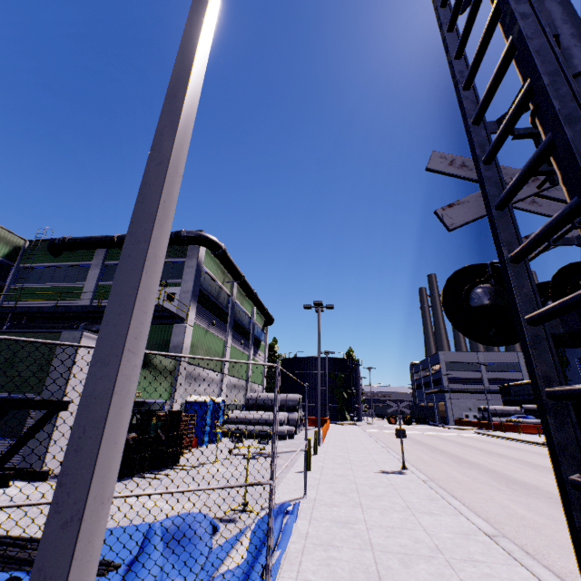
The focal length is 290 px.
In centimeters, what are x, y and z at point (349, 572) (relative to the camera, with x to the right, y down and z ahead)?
(94, 446, 460)

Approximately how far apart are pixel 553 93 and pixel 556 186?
4.02 ft

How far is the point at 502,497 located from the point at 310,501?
7.11 metres

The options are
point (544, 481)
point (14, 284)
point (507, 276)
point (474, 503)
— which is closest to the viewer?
point (507, 276)

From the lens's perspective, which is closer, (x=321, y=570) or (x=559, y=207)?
(x=559, y=207)

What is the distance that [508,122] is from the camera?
2.15 m

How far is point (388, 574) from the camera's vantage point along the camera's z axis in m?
4.59

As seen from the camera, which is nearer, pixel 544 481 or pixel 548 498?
pixel 548 498

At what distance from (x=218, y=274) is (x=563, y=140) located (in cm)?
2585

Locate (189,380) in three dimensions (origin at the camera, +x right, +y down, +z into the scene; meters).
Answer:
(-7.16, 6.39, 20.55)

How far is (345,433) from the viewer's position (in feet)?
97.2

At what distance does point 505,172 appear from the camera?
106 inches

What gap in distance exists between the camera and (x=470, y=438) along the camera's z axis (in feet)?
108

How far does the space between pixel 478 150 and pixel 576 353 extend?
38.1m

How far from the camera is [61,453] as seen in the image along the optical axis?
35.0 ft

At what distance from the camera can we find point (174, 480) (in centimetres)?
1016

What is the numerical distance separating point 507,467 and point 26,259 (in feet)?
119

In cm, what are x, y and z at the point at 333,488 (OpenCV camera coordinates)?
(138, 635, 930)

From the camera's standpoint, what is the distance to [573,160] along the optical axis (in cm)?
154

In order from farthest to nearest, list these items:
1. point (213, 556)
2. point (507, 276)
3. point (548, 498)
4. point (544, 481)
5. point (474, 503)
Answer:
1. point (544, 481)
2. point (548, 498)
3. point (474, 503)
4. point (213, 556)
5. point (507, 276)

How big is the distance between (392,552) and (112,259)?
25215mm

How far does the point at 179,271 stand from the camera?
2203cm

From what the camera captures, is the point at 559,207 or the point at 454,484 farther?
the point at 454,484
